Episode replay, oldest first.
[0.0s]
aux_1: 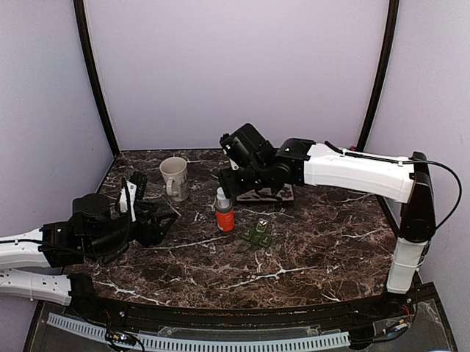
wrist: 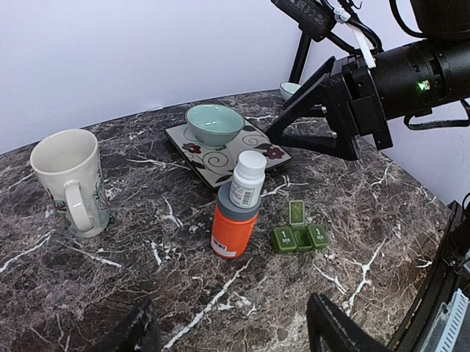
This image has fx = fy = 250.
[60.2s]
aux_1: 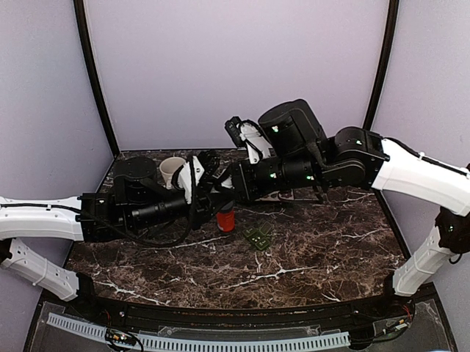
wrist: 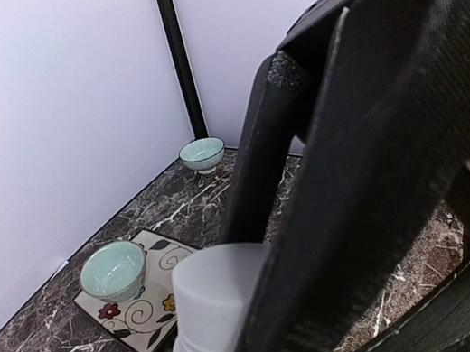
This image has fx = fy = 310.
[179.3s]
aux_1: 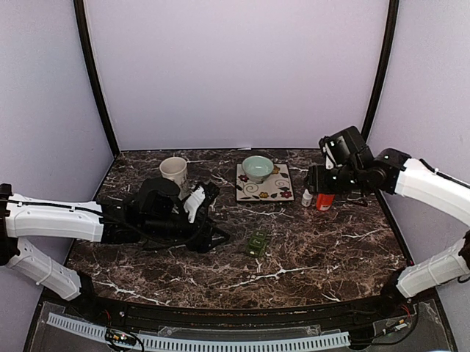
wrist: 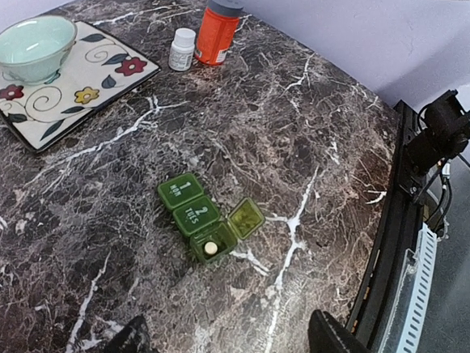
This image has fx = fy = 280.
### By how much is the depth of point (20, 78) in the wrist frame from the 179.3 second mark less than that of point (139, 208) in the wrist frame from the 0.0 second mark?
130 millimetres

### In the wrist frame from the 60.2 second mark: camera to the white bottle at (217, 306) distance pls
50 millimetres

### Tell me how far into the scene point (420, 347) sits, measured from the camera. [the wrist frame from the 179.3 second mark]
257 millimetres

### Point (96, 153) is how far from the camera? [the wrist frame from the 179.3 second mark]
280 millimetres

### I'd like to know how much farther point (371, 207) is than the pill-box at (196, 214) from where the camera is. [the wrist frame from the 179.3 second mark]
106 millimetres

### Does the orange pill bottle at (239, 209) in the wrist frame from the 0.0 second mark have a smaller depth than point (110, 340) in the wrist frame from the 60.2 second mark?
yes

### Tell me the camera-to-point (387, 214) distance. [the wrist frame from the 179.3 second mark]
362 millimetres

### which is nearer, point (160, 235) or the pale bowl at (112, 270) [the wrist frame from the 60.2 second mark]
the pale bowl at (112, 270)

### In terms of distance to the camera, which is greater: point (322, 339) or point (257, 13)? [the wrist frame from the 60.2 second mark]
point (257, 13)

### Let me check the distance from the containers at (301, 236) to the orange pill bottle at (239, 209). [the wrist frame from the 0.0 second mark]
149 millimetres

